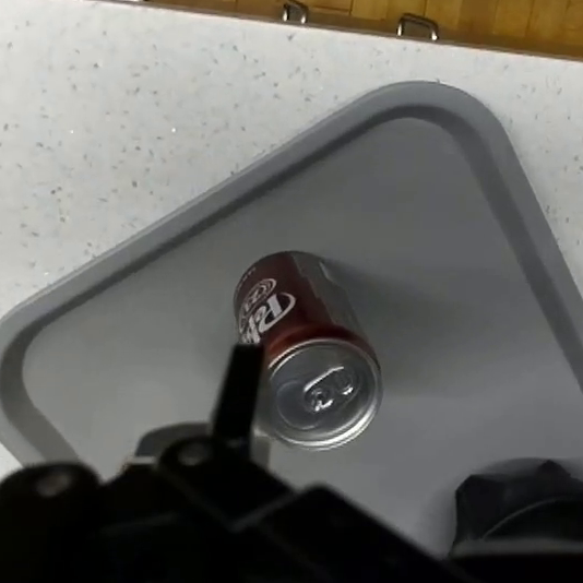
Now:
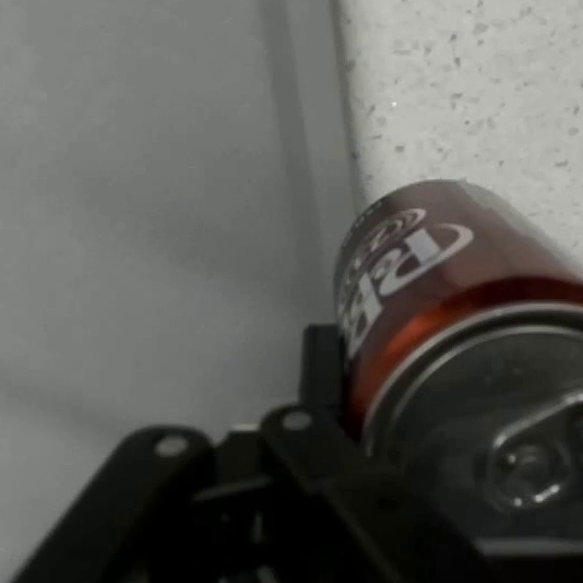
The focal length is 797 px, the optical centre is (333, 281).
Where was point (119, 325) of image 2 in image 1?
[455, 366]
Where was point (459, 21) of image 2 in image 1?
[577, 150]
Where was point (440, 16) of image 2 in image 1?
[568, 152]
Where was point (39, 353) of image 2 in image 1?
[419, 397]
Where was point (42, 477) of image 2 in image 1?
[435, 462]
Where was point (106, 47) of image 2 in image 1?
[416, 236]
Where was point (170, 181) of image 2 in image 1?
[462, 284]
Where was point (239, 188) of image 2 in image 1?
[496, 273]
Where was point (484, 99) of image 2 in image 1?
out of view
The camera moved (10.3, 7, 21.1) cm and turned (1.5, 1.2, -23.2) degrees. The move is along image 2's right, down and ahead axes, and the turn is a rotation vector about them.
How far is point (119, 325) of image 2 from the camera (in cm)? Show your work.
Same point in image 1: (455, 366)
Lens distortion: small
With the camera's turn undone = (455, 366) rotated by (-1.5, -1.2, 23.2) degrees = (391, 424)
Parallax in x = 391 - 119 = 272 px
Pixels from centre = 391 - 333 = 58 px
Depth = (focal length * move right - pixels from centre * move ahead) / parallax = (797 * 10.3 - 58 * 21.1) / 272 = (8209.1 - 1223.8) / 272 = 6985.3 / 272 = 25.7 cm
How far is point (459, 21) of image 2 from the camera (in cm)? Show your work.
Same point in image 1: (577, 150)
Lens distortion: small
With the camera's turn undone = (577, 150) rotated by (-1.5, -1.2, 23.2) degrees = (586, 274)
Parallax in y = 274 - 21 = 253 px
Pixels from centre = 274 - 281 = -7 px
Depth = (focal length * move down - pixels from centre * move ahead) / parallax = (797 * 7 - (-7) * 21.1) / 253 = (5579 - (-147.7)) / 253 = 5726.7 / 253 = 22.6 cm
